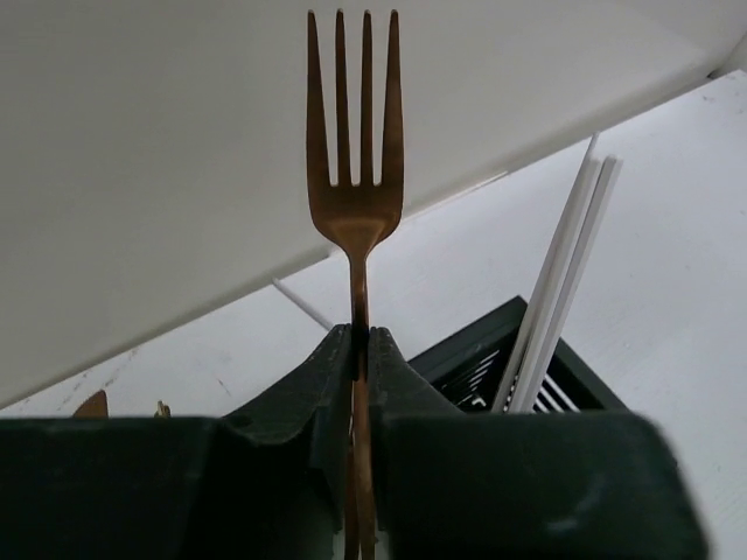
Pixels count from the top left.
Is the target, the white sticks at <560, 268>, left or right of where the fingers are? Right, judging by the image.
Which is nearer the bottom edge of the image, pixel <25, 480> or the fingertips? Pixel <25, 480> is nearer the bottom of the image than the fingertips.
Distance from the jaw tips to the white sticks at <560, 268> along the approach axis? The white sticks at <560, 268>: 0.060 m.
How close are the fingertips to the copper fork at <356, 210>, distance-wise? 0.043 m in a straight line.
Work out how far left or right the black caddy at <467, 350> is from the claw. 0.051 m right, approximately.
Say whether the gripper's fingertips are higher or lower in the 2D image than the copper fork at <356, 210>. The gripper's fingertips are lower in the 2D image.
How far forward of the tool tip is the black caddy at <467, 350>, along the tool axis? The black caddy at <467, 350> is 0.037 m ahead.
